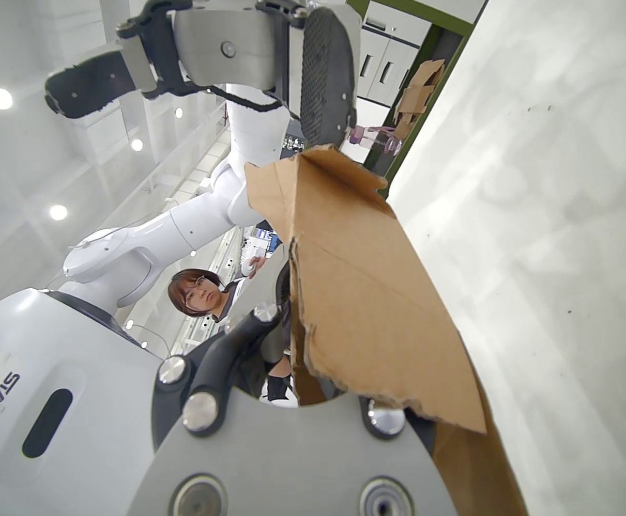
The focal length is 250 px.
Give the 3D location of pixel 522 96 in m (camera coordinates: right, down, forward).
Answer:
(0.205, -0.156, 0.218)

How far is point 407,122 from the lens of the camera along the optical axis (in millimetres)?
749

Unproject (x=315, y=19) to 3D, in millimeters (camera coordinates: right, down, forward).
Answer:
(1, -101, 93)

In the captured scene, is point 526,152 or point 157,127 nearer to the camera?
point 526,152

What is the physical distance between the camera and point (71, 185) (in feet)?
11.69

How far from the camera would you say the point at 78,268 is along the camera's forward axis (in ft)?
1.22

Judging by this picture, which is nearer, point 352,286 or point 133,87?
point 352,286

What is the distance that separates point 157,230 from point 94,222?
518.6cm

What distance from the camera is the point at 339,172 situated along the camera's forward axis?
0.393ft

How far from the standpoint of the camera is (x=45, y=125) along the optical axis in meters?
3.05

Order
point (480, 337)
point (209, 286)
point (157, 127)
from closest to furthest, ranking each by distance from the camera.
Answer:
1. point (480, 337)
2. point (209, 286)
3. point (157, 127)

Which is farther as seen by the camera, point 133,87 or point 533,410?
point 533,410

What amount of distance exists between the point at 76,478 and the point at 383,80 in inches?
65.35

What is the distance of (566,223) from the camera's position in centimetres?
16.9

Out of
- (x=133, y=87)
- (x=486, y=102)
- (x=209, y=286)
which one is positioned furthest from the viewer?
(x=209, y=286)

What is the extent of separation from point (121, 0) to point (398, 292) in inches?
221.31

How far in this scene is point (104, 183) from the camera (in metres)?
3.97

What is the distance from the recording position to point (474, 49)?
0.30 meters

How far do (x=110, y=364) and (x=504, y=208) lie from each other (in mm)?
488

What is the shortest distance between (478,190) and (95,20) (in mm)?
5592

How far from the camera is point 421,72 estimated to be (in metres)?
0.70

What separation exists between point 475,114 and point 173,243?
49.8cm

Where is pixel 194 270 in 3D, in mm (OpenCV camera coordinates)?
(-525, 57, 1061)
